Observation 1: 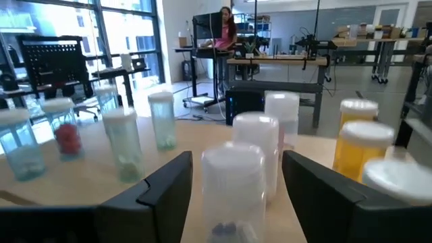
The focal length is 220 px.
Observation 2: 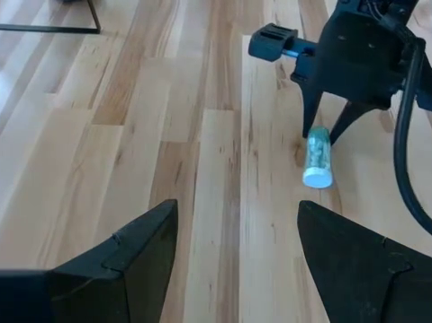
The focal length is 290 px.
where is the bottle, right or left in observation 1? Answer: left
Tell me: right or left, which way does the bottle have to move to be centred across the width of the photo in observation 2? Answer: left
